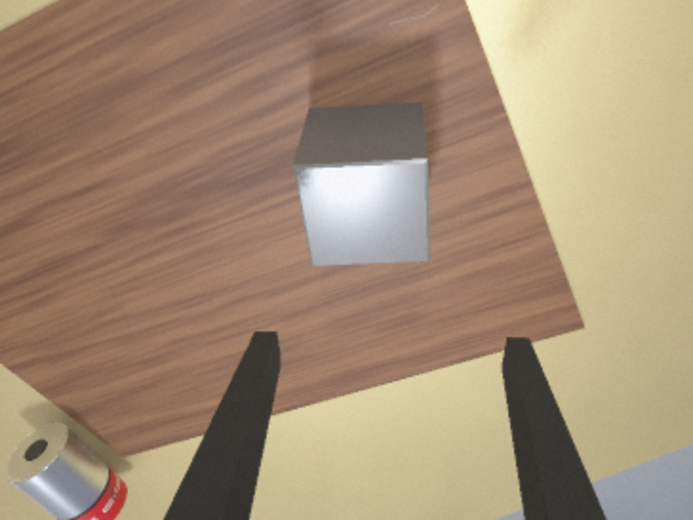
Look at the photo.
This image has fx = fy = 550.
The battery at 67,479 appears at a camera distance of 0.320 metres.
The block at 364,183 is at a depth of 0.165 metres.
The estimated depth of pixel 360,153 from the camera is 0.165 metres.
